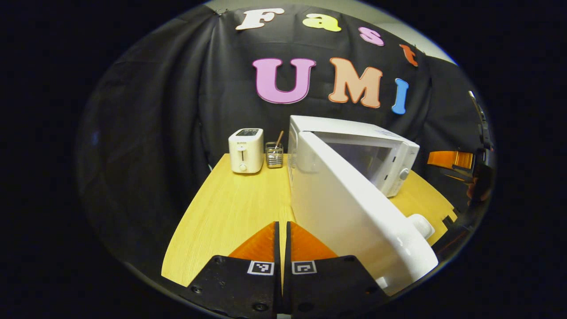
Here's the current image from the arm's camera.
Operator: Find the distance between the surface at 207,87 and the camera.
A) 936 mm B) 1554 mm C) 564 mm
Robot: C
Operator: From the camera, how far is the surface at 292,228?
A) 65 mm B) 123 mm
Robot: B
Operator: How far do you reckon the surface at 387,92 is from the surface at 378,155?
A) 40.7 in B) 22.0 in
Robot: B
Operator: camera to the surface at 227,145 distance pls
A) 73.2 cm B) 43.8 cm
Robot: A
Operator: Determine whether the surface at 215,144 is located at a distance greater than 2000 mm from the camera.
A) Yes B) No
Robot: B
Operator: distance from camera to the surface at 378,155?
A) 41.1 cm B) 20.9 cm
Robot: A
